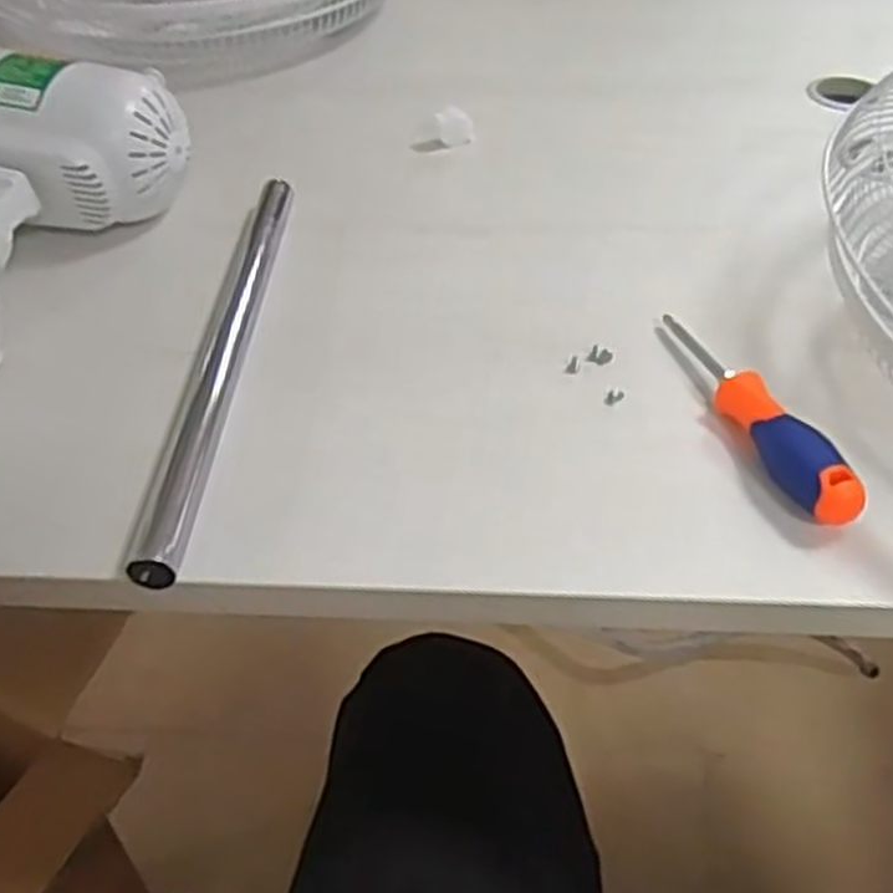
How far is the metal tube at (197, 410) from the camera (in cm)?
60.1
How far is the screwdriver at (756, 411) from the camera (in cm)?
54.4
